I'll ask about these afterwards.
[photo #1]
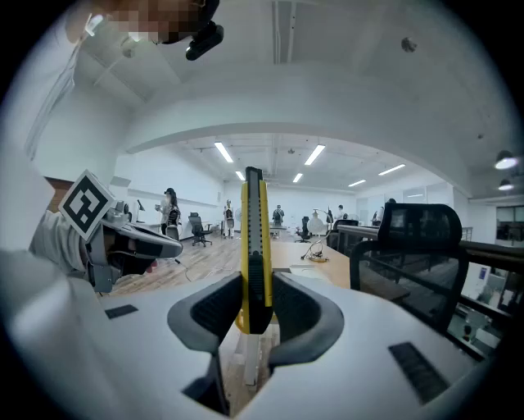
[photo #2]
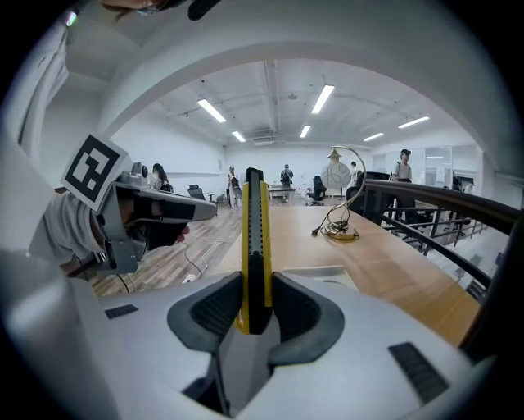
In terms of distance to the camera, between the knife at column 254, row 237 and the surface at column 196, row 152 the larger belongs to the surface at column 196, row 152.
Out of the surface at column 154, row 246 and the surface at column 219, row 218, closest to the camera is the surface at column 154, row 246.
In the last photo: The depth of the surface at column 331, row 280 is 20 cm.
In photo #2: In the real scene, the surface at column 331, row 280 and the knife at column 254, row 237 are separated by 20 cm, point to point.
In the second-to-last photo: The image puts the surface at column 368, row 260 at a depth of 33 cm.
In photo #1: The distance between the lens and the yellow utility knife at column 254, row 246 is 10 cm.
